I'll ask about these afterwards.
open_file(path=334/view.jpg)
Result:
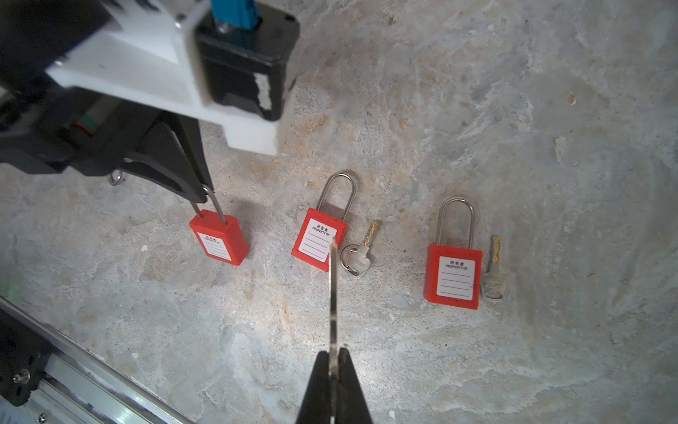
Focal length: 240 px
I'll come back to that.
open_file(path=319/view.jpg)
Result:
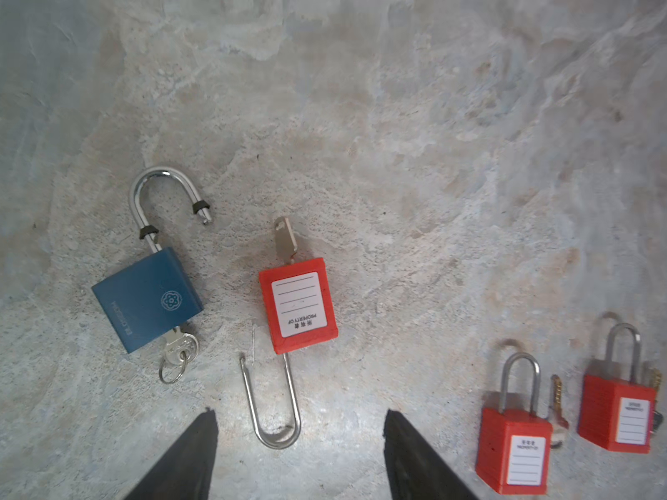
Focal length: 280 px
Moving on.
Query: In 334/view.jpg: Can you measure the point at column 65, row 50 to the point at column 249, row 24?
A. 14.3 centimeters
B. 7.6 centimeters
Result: B
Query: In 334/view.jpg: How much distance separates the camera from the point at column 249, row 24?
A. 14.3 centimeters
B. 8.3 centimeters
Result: B
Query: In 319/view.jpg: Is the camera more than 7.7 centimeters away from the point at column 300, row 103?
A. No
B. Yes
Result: B
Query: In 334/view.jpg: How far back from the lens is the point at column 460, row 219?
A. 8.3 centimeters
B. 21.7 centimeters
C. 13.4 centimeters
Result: B
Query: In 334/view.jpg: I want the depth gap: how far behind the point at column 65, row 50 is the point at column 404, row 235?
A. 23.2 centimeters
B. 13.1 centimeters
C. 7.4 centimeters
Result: B
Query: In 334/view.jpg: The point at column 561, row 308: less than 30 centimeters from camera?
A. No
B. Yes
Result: B
